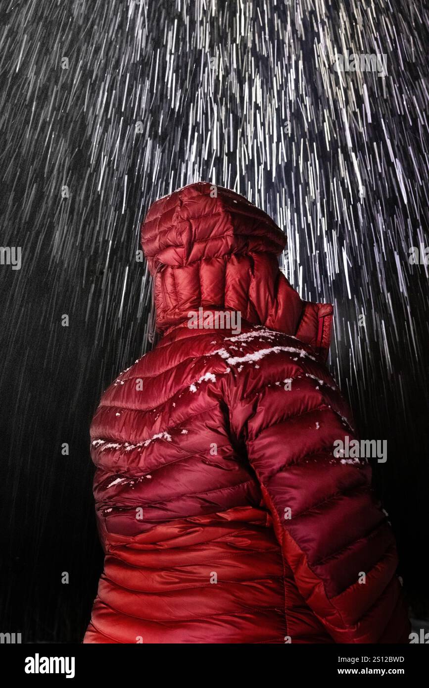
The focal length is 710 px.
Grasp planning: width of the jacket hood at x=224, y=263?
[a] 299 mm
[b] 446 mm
[a]

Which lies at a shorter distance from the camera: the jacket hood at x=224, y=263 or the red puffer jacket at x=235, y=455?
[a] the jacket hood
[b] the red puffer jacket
[b]

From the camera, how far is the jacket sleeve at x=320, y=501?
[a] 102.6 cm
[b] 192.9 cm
[a]

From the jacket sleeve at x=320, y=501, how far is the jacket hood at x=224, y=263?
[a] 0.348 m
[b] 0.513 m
[b]

